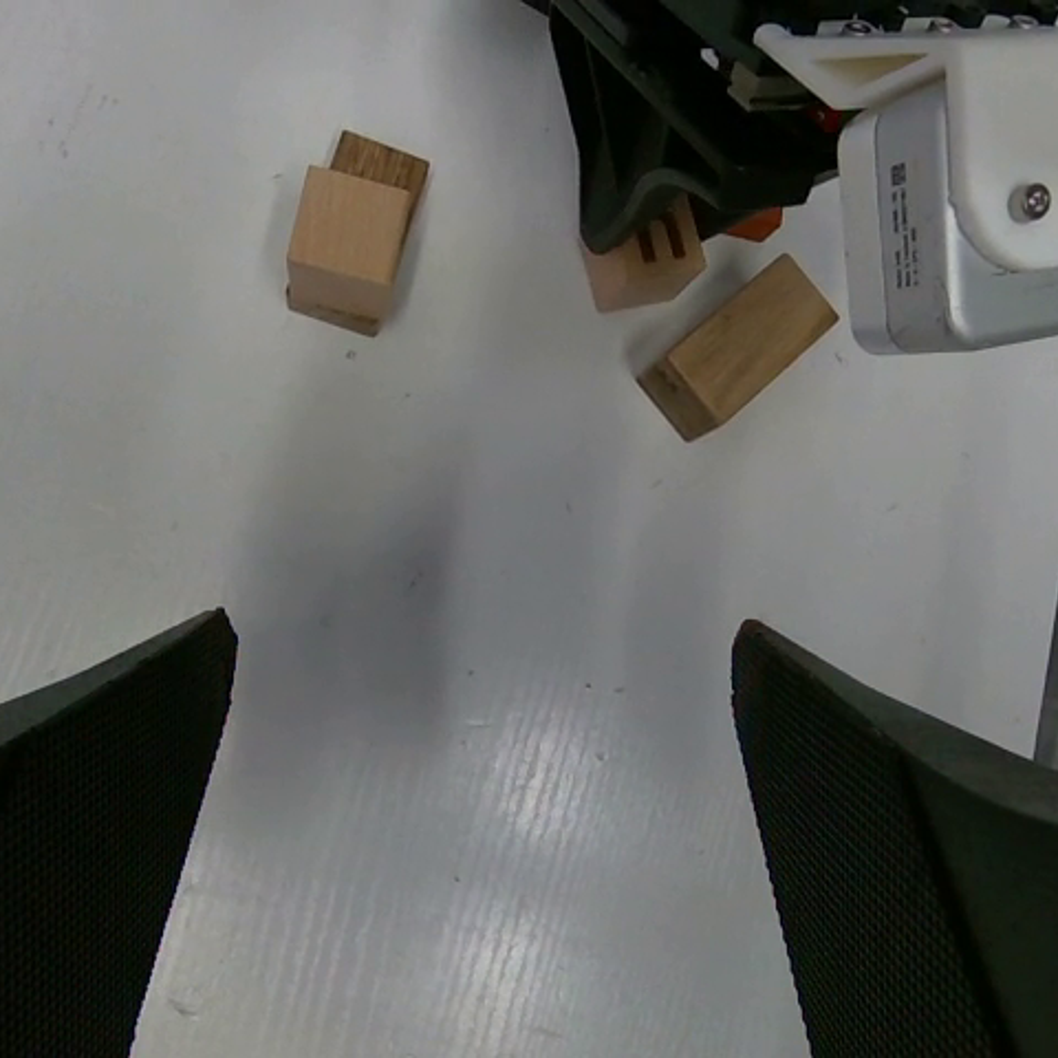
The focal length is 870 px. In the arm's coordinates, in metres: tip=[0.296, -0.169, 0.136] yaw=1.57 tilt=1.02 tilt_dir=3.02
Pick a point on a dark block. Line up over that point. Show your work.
Dark block: pixel (389, 164)
Where the gripper would land: (422, 639)
Gap right in the picture ~ -0.016 m
Gap up in the picture ~ 0.152 m
Picture right, in the arm's axes = (cos(yaw), sin(yaw)) = (cos(1.57), sin(1.57)) = (0.001, 1.000)
Picture up, in the arm's axes = (-sin(yaw), cos(yaw)) = (-1.000, 0.001)
Move = gap right * picture right + gap up * picture up = -0.016 * (0.001, 1.000) + 0.152 * (-1.000, 0.001) = (-0.152, -0.016) m
Target = tip + move = (0.296, -0.169) + (-0.152, -0.016) = (0.144, -0.185) m
Distance to move = sqrt((-0.152)**2 + (-0.016)**2) = 0.153 m
Already lined up (within 0.02 m)? 0.153 >= 0.02, so no
